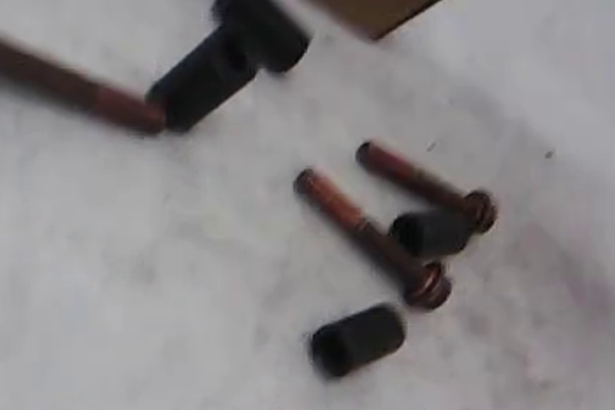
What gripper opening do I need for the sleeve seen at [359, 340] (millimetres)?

roughly 17 millimetres

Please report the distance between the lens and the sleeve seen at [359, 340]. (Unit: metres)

It's roughly 0.279 metres from the lens.

